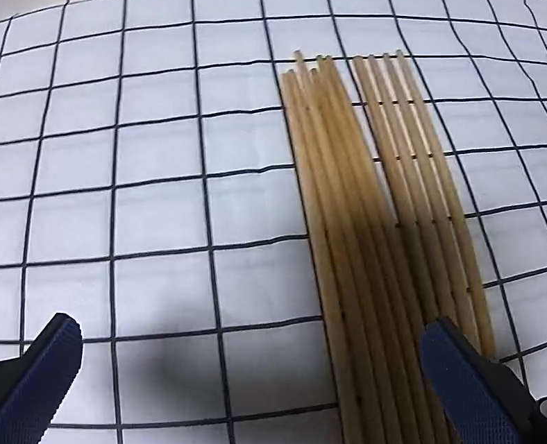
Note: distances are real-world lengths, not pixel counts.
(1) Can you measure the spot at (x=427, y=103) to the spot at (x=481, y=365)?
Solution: roughly 0.194 m
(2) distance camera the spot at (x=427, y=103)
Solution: roughly 0.242 m
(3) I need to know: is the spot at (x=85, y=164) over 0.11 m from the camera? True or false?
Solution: true
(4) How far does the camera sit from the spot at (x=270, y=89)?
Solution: roughly 0.238 m
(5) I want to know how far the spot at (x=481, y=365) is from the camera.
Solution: roughly 0.085 m
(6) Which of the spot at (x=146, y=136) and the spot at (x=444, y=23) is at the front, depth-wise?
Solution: the spot at (x=146, y=136)
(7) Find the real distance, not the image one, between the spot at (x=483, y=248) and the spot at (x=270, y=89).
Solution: roughly 0.148 m
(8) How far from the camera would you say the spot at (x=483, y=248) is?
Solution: roughly 0.203 m
